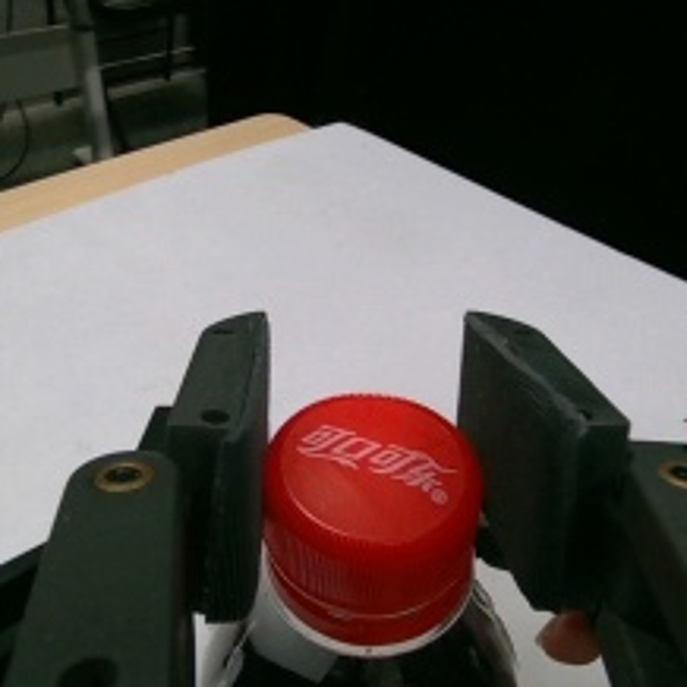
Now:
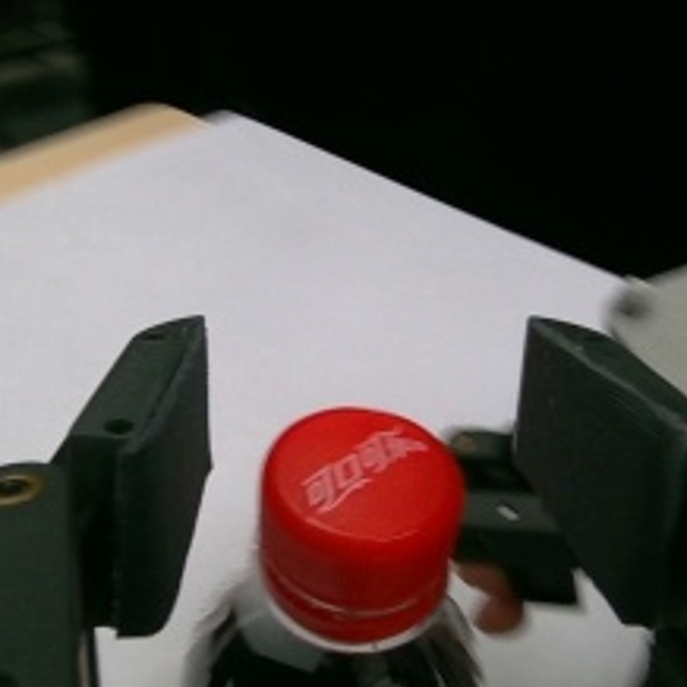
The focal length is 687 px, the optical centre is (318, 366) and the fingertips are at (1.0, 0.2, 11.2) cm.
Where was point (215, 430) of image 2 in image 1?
[274, 421]
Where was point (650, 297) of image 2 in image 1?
out of view
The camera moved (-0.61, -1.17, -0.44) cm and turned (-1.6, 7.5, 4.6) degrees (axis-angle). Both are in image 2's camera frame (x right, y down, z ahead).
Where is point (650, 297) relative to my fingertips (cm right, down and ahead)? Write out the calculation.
Same point in image 1: out of view, so can't triangulate
Estimated depth ≈ 15.2 cm
Right of the camera = (x - centre x) · depth / focal length = (650 - 318) · 15.2 / 687 = 7.3 cm
Down from the camera = (y - centre y) · depth / focal length = (297 - 366) · 15.2 / 687 = -1.5 cm
Offset = (right, down, depth) - fingertips = (7.3, -1.5, 15.2) - (1.0, 0.2, 11.2) = (6.3, -1.7, 4.0) cm
Between the fingers? no
